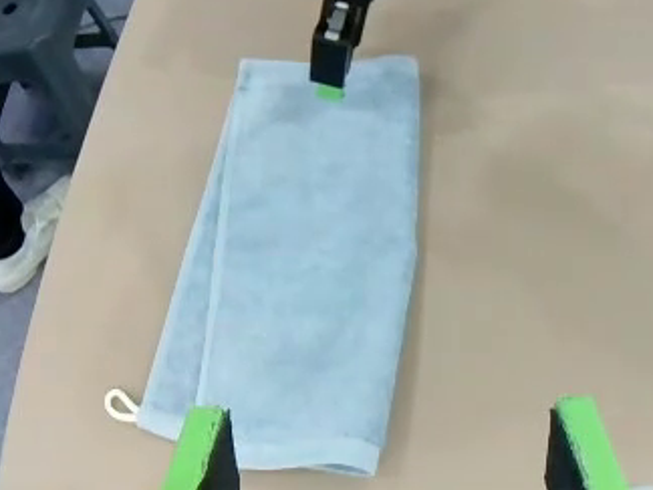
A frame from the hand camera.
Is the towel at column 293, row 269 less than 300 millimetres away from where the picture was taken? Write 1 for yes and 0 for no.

0

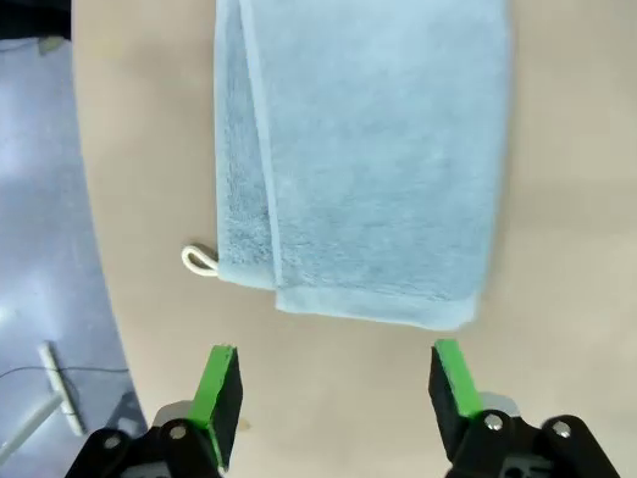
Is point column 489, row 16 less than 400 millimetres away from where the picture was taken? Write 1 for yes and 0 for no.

1

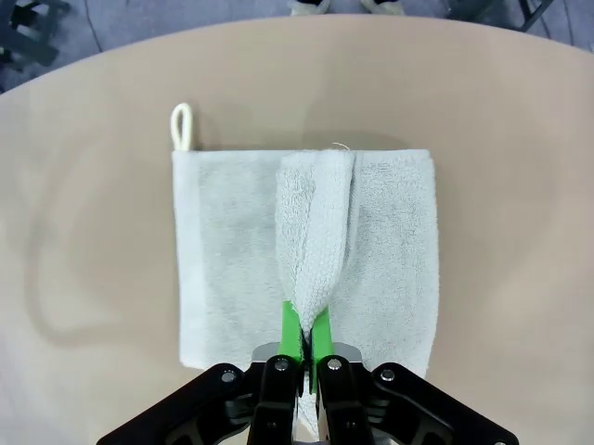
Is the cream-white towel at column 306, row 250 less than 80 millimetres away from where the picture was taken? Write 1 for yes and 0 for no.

0

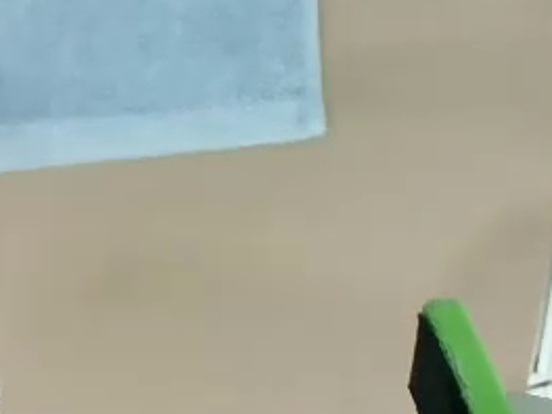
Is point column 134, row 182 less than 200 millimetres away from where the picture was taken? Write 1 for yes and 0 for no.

0

